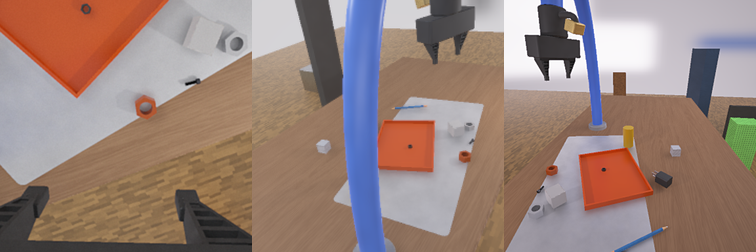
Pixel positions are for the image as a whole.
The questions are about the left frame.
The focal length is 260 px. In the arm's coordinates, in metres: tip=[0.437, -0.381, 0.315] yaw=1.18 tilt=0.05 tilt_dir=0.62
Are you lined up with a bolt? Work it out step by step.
Bolt: at (193, 82)
Where the gripper would land: (121, 78)
Offset right in the image: about 0.112 m
Offset up in the image: about -0.002 m
Image right, in the arm's axes = (cos(yaw), sin(yaw)) = (cos(1.18), sin(1.18)) = (0.381, 0.925)
Image up, in the arm's axes = (-sin(yaw), cos(yaw)) = (-0.925, 0.381)
Move = offset right * image right + offset up * image up = 0.112 * (0.381, 0.925) + (-0.002) * (-0.925, 0.381) = (0.045, 0.103) m
Target = tip + move = (0.437, -0.381) + (0.045, 0.103) = (0.482, -0.278) m
Length of the move = sqrt(0.045^2 + 0.103^2) = 0.112 m
Lined up (within 0.02 m)? 0.112 >= 0.02, so no
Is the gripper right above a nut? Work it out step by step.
Nut: at (149, 112)
Where the gripper would land: (121, 78)
Offset right in the image: about 0.045 m
Offset up in the image: about -0.052 m
Image right, in the arm's axes = (cos(yaw), sin(yaw)) = (cos(1.18), sin(1.18)) = (0.381, 0.925)
Image up, in the arm's axes = (-sin(yaw), cos(yaw)) = (-0.925, 0.381)
Move = offset right * image right + offset up * image up = 0.045 * (0.381, 0.925) + (-0.052) * (-0.925, 0.381) = (0.065, 0.022) m
Target = tip + move = (0.437, -0.381) + (0.065, 0.022) = (0.502, -0.359) m
Length of the move = sqrt(0.065^2 + 0.022^2) = 0.069 m
Lined up (within 0.02 m)? 0.069 >= 0.02, so no
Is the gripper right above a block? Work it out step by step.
Block: at (203, 35)
Where the gripper would land: (121, 78)
Offset right in the image: about 0.113 m
Offset up in the image: about 0.068 m
Image right, in the arm's axes = (cos(yaw), sin(yaw)) = (cos(1.18), sin(1.18)) = (0.381, 0.925)
Image up, in the arm's axes = (-sin(yaw), cos(yaw)) = (-0.925, 0.381)
Move = offset right * image right + offset up * image up = 0.113 * (0.381, 0.925) + 0.068 * (-0.925, 0.381) = (-0.020, 0.130) m
Target = tip + move = (0.437, -0.381) + (-0.020, 0.130) = (0.417, -0.251) m
Length of the move = sqrt((-0.020)^2 + 0.130^2) = 0.132 m
Lined up (within 0.02 m)? 0.132 >= 0.02, so no
